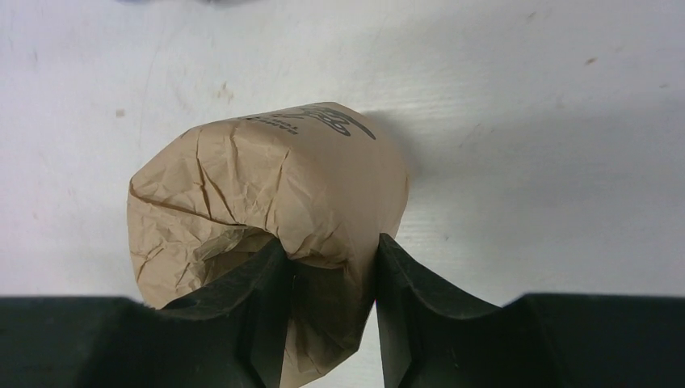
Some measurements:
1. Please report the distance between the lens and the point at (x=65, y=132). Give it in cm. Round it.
37 centimeters
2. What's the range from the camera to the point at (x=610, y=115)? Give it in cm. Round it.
22 centimeters
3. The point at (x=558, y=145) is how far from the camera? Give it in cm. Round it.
23 centimeters
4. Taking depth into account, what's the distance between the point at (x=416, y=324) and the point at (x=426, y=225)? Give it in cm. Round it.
21 centimeters
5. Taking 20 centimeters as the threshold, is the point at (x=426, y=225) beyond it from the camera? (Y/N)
Y
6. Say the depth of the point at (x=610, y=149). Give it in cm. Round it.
22 centimeters
